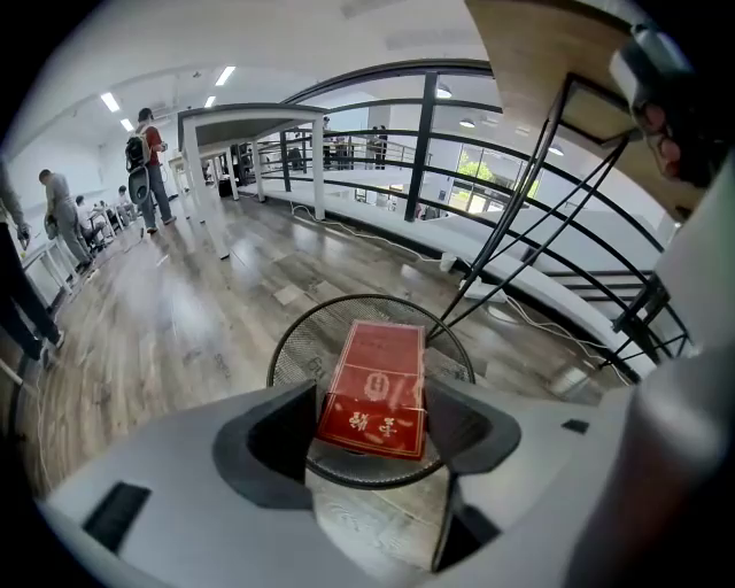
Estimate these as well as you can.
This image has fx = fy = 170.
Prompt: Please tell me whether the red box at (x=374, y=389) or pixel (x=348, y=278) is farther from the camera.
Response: pixel (x=348, y=278)

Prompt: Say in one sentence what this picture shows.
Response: A gripper holds a red box over a round black mesh basket in a bright room with a wood-look floor, tables, railings and several people.

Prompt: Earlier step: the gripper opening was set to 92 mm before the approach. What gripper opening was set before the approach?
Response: The gripper opening was set to 92 mm.

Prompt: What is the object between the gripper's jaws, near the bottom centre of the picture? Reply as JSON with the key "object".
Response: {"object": "red box"}

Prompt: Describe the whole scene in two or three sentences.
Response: You are looking through a wide, fisheye-like view of a bright indoor space with a wood-look floor and white walls. People stand and sit around tables on the left, while a black railing on the right overlooks a lower area with windows and greenery outside. In the foreground, your gripper's jaws are around a red package above a round mesh basket.

